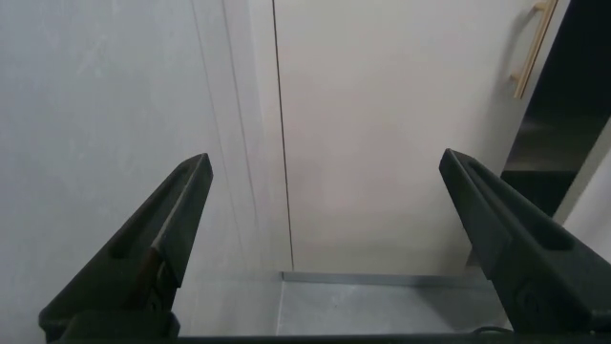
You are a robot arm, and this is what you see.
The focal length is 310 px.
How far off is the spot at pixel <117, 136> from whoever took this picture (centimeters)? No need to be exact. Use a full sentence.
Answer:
The spot at pixel <117, 136> has a depth from the camera of 17 centimeters.
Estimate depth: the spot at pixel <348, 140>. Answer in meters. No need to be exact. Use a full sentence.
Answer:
The spot at pixel <348, 140> appears at a camera distance of 0.54 meters.
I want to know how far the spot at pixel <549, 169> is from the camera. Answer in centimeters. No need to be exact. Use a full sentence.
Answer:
In this image, the depth of the spot at pixel <549, 169> is roughly 57 centimeters.
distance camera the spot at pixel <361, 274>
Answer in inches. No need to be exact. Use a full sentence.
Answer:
Looking through the camera, the spot at pixel <361, 274> is about 32 inches away.
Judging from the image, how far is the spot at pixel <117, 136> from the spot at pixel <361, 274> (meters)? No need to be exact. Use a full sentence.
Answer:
The estimated distance from the spot at pixel <361, 274> to the spot at pixel <117, 136> is 0.75 meters.
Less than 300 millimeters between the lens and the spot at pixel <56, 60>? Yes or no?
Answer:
Yes
